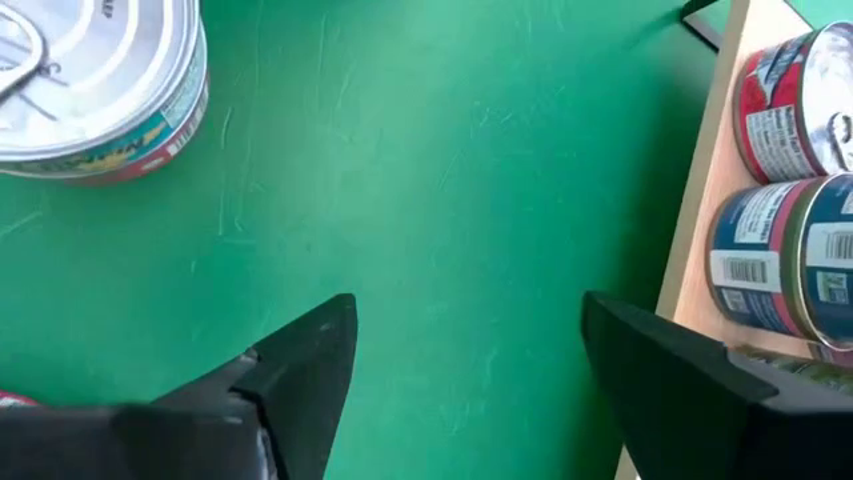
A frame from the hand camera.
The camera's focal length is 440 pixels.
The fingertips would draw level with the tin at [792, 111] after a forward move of 126 millimeters.
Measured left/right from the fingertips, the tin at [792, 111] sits 171 millimeters to the right.
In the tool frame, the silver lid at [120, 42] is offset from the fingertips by 90 millimeters to the left, 64 millimeters up and 26 millimeters forward.
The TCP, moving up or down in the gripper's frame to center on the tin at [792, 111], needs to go 40 millimeters up.
